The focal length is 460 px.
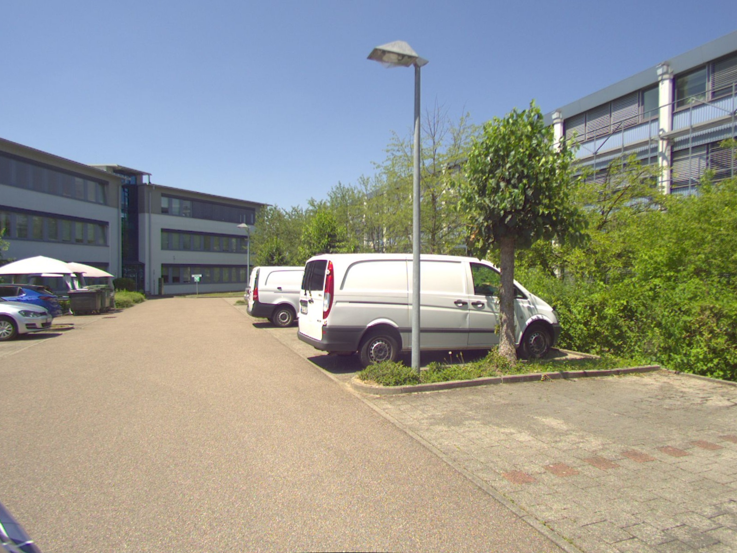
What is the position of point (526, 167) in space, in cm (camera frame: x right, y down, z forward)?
(221, -148, 654)

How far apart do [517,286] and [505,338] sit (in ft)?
5.12

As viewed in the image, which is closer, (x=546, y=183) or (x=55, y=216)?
(x=546, y=183)

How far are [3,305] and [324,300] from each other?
32.8 feet

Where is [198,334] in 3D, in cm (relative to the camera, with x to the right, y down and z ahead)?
(-477, 158, 1270)

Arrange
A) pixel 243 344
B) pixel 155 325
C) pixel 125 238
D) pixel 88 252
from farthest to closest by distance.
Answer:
pixel 125 238 → pixel 88 252 → pixel 155 325 → pixel 243 344

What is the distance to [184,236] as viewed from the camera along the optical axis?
44.3 m

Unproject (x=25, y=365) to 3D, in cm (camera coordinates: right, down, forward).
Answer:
(-637, 161, 828)

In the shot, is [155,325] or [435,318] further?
[155,325]

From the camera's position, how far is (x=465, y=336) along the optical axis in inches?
313

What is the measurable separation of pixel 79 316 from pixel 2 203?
1268cm

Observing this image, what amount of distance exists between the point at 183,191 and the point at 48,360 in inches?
1482

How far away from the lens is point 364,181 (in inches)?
1415

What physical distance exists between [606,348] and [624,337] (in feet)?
1.45

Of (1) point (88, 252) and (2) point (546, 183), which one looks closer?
(2) point (546, 183)

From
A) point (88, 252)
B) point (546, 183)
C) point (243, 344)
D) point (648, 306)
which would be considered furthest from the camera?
point (88, 252)

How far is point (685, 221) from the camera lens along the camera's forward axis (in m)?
8.78

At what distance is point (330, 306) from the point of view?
6.88 m

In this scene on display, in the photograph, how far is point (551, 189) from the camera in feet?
21.9

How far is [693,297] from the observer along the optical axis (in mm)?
7747

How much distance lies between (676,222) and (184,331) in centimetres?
1287

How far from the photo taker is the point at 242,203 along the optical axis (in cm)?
5071

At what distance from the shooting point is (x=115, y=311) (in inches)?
932
